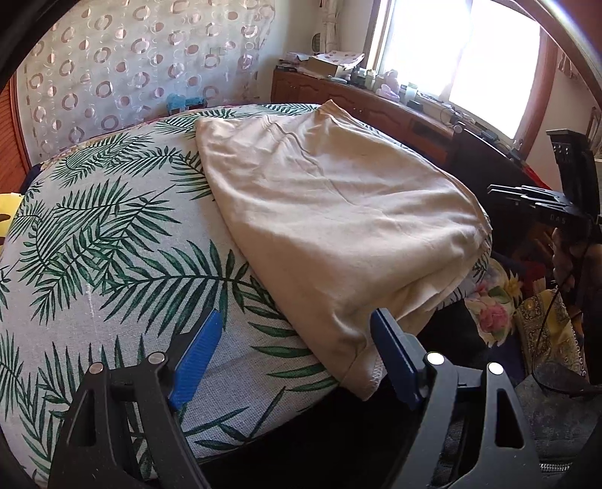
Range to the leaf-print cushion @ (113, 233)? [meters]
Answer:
0.150
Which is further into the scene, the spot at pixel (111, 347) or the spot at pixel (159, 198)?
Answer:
spot at pixel (159, 198)
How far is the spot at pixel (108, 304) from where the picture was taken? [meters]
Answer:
0.113
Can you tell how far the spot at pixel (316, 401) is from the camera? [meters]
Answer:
0.103
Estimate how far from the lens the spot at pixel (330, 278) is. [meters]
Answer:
0.124
